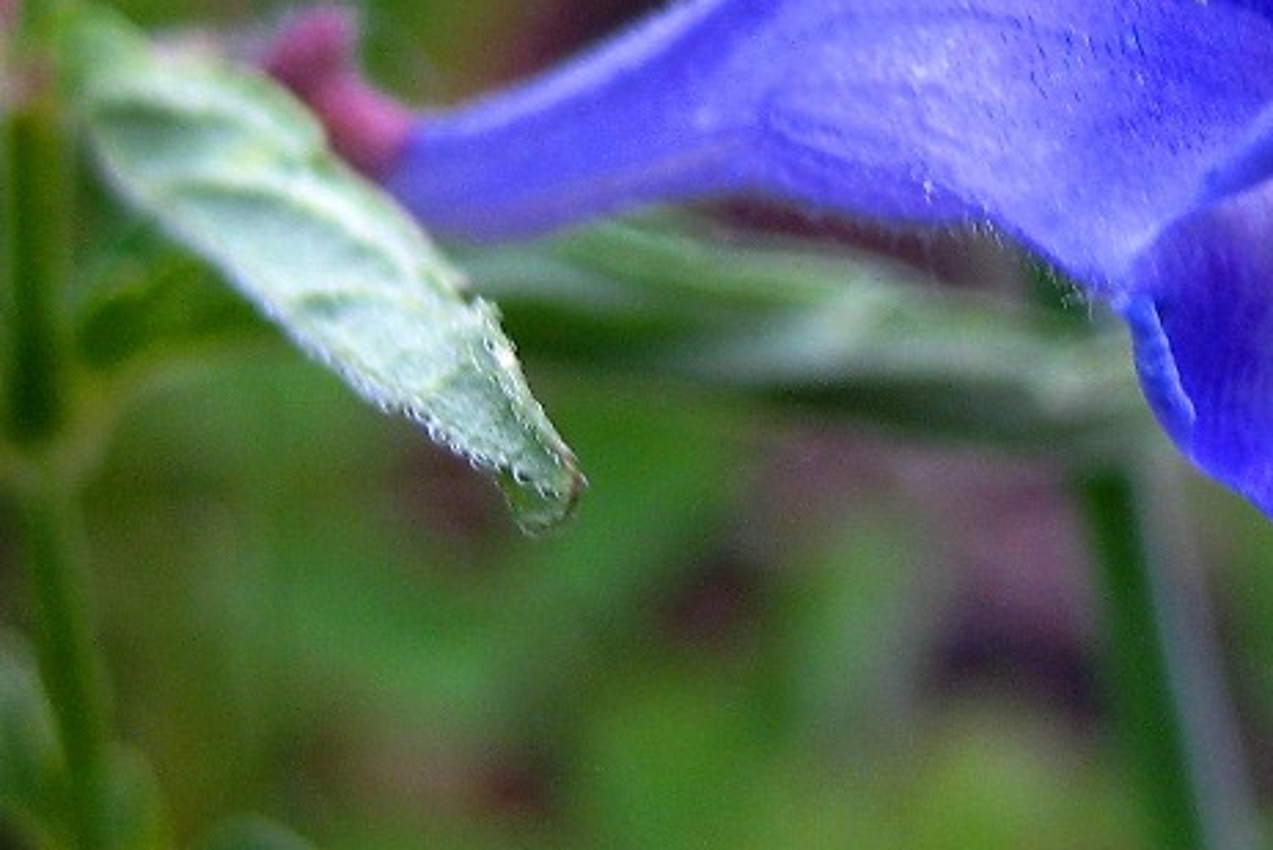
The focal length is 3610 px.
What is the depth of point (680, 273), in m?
0.08
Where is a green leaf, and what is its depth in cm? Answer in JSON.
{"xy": [312, 248], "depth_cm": 6.3}
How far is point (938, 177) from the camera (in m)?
0.06
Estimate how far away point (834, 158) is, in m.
0.07
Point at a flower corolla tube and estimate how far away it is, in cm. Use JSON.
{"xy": [1098, 100], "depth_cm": 6.1}
